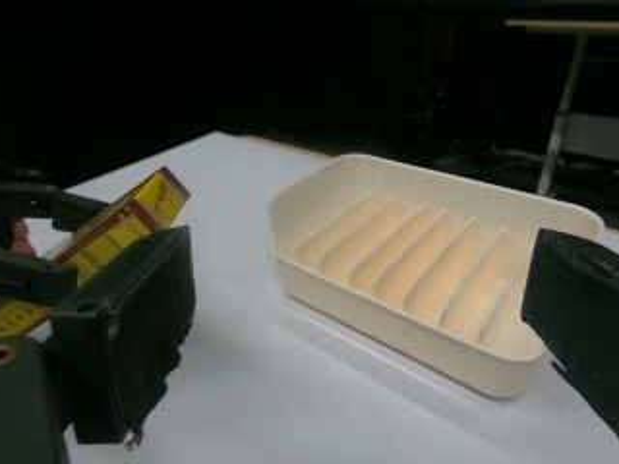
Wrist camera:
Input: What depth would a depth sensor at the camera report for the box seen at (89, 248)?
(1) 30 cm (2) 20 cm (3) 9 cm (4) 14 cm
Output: 2
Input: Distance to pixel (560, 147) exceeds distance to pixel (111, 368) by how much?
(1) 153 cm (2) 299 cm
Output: 1
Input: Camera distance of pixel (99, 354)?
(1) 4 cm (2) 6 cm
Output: 2
